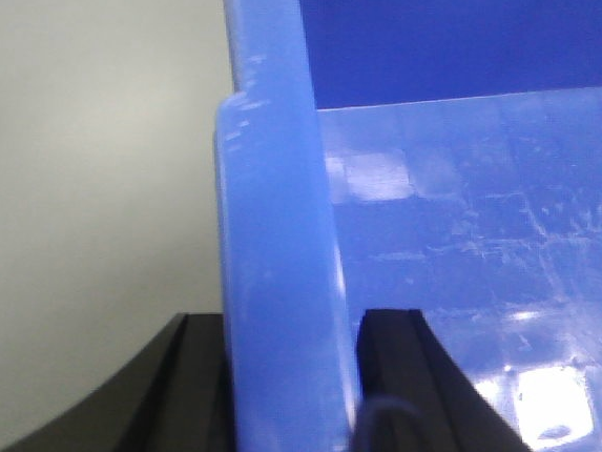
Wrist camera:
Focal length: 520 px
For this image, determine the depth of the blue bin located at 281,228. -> 8.5 centimeters
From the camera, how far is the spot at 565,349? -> 26.9 centimeters
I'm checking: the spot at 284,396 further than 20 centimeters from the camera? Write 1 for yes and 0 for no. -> 0
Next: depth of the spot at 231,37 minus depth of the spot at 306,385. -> 2.4 centimeters
